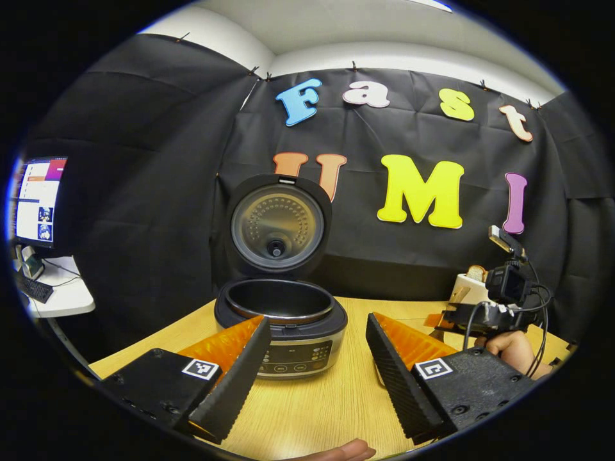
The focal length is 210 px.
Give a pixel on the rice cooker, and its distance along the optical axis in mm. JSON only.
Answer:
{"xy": [282, 320], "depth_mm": 243}

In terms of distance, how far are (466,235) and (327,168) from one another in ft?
2.008

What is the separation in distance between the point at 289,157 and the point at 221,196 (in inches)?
14.14

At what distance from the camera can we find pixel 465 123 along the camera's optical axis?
0.542 metres

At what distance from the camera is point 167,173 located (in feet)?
2.186

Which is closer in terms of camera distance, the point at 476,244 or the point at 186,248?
the point at 476,244

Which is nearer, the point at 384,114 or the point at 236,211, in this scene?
the point at 236,211

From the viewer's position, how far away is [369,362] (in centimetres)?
30.9

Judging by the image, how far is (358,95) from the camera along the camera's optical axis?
722 mm

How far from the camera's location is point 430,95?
589 mm

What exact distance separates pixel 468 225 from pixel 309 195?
60.7 cm

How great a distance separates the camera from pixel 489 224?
1.738 feet

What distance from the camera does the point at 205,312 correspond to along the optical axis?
0.461m

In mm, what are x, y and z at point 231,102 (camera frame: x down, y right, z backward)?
(-755, -415, -810)

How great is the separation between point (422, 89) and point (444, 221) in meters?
0.709

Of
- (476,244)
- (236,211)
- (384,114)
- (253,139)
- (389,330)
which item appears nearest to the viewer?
(389,330)

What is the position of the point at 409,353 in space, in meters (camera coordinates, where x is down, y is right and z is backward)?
(0.074, 0.052, -0.078)

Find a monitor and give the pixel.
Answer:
[39,202]

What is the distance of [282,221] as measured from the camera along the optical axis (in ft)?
1.355
